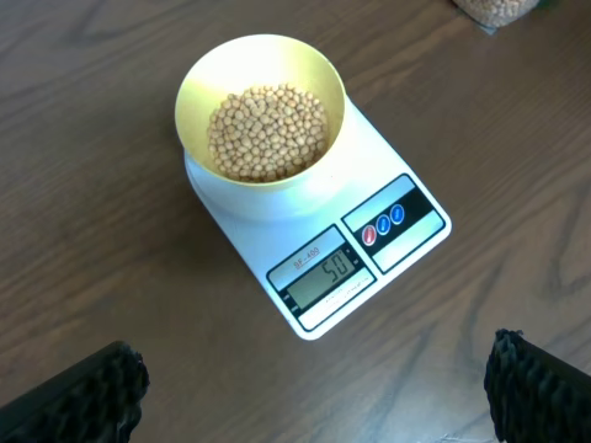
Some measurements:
Operator: What is the distance between the camera and the point at x=578, y=260?
Robot: about 31.6 centimeters
Operator: Is the point at x=33, y=250 more distant from the camera than 20 centimeters? True or false?
Robot: true
Operator: Tell me the distance between the point at x=578, y=260 and the point at x=216, y=340.
Robot: about 30.0 centimeters
Operator: Give the depth of the point at x=198, y=86 relative to the camera.
Robot: about 29.6 centimeters
Operator: which is deeper the point at x=216, y=340 or the point at x=60, y=126
Robot: the point at x=60, y=126
